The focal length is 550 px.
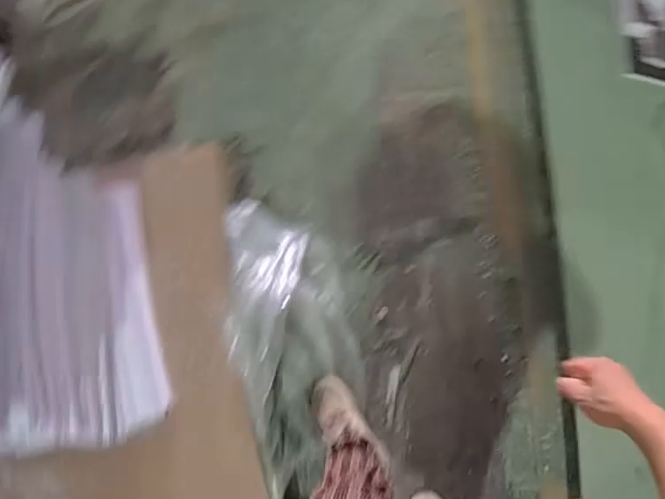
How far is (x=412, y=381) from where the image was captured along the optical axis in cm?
113.9

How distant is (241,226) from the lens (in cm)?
103.9

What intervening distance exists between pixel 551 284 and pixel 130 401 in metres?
0.90

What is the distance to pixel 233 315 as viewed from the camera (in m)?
0.98

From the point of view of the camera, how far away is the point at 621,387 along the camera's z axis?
0.45 metres

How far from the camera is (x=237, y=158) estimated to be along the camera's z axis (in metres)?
1.16

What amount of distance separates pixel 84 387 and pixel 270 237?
451 mm

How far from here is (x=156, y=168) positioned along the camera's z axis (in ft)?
3.61

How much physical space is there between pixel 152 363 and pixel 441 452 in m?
0.63

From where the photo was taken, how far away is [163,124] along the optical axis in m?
1.22

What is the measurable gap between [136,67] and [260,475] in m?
0.98

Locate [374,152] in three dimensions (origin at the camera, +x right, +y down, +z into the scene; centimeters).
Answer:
(9.0, -22.0, 122.3)

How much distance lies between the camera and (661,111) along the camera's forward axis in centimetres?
95.8

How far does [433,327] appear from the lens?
1152mm

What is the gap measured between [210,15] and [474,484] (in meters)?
1.30

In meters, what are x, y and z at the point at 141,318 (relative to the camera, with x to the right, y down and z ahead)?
(-0.362, 0.116, 0.962)

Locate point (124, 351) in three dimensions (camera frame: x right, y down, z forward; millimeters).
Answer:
(-387, 170, 925)
